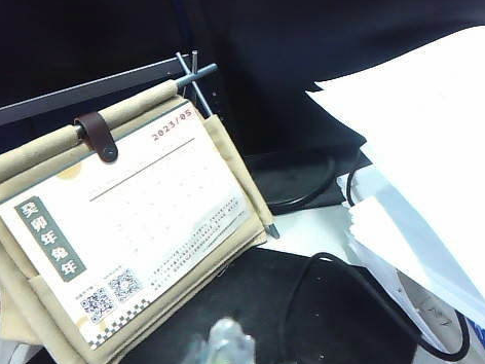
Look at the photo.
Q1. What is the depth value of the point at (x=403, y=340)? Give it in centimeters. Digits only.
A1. 29.5

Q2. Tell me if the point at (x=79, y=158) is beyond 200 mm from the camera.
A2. Yep.

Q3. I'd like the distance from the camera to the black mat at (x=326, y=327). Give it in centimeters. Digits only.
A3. 31.8

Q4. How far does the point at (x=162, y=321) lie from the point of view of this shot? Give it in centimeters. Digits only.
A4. 35.7

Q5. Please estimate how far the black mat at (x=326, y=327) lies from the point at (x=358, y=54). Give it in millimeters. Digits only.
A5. 241

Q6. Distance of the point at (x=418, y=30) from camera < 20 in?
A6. Yep.

